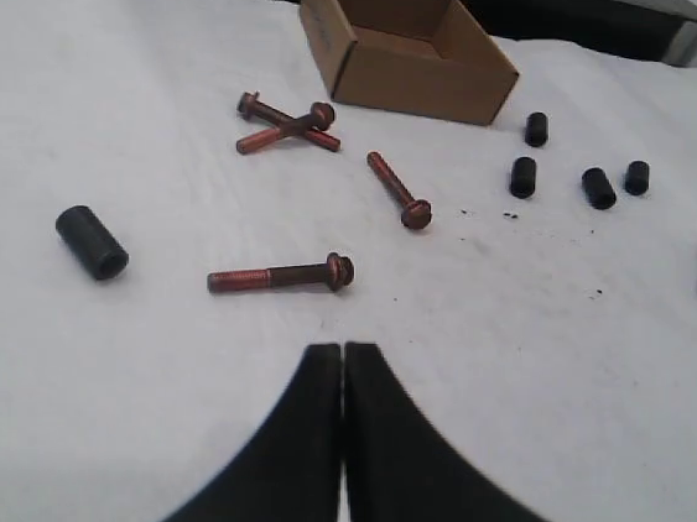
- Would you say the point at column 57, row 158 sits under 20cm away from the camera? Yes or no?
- no
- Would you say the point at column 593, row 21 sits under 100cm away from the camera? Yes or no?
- yes
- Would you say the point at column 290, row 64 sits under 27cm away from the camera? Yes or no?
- no
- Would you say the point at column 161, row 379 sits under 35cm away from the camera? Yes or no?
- yes
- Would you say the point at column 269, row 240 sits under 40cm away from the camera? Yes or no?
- yes
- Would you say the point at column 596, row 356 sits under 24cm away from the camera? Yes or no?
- no
